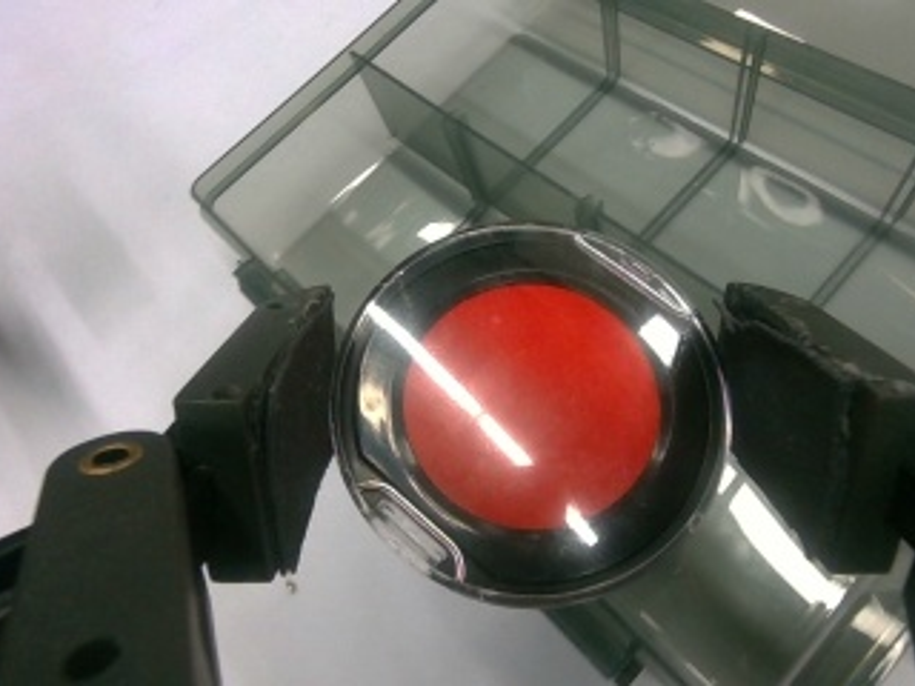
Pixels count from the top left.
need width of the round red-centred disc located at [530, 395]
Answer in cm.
I'd say 3.4 cm.

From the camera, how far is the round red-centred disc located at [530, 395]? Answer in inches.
Looks like 3.3 in.

